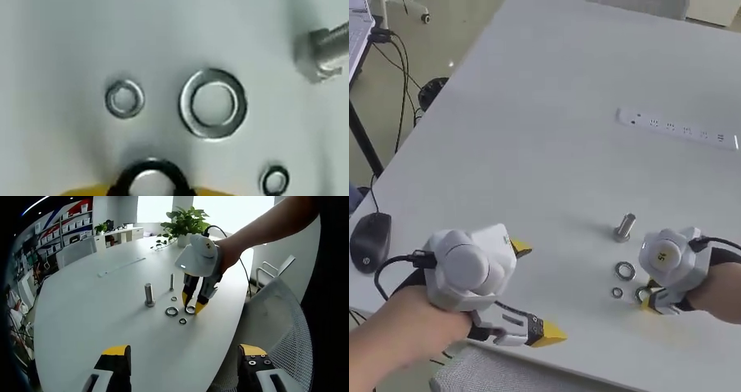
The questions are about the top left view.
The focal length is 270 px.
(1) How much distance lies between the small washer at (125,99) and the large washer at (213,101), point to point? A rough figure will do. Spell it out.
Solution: four centimetres
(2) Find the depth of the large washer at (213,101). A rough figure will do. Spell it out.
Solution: thirteen centimetres
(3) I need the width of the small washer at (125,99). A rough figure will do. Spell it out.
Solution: two centimetres
